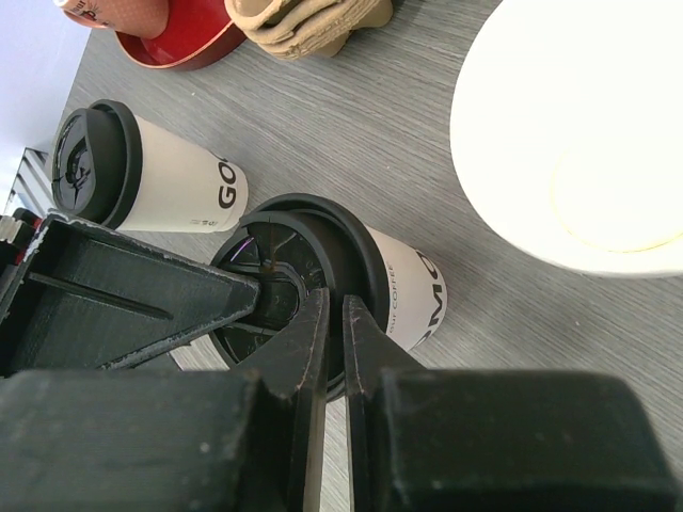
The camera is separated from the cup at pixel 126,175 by 25.6 cm.
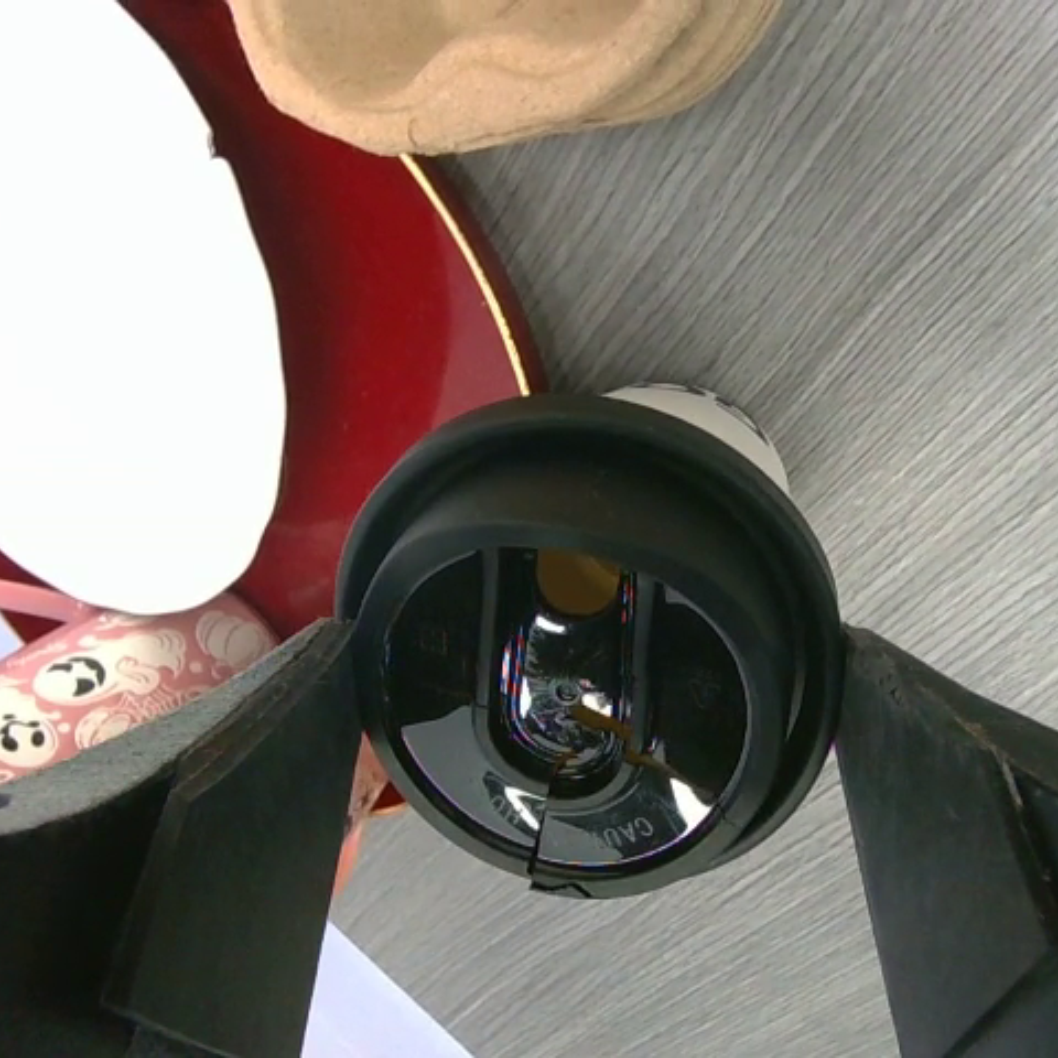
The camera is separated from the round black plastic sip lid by 13.5 cm.
